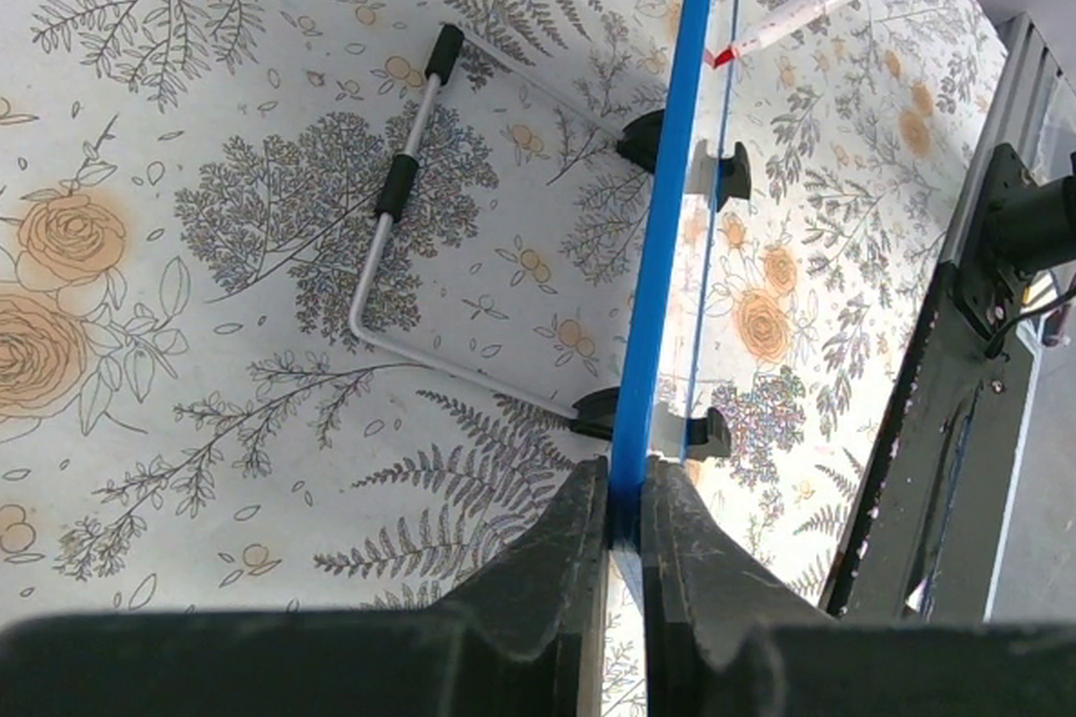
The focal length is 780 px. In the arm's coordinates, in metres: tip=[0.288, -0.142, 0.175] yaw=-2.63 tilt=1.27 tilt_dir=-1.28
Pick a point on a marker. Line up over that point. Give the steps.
Marker: pixel (768, 29)
Where the gripper would land: (364, 553)
Error right in the image ≈ 0.051 m
Error up in the image ≈ 0.141 m
Image right, in the arm's axes = (cos(yaw), sin(yaw)) = (cos(-2.63), sin(-2.63)) = (-0.872, -0.490)
Image up, in the arm's axes = (-sin(yaw), cos(yaw)) = (0.490, -0.872)
Move = error right * image right + error up * image up = 0.051 * (-0.872, -0.490) + 0.141 * (0.490, -0.872) = (0.025, -0.148) m
New position = tip + move = (0.288, -0.142) + (0.025, -0.148) = (0.313, -0.290) m
Length of the move = sqrt(0.025^2 + (-0.148)^2) = 0.150 m
Lined up already (within 0.02 m)? 0.150 >= 0.02, so no
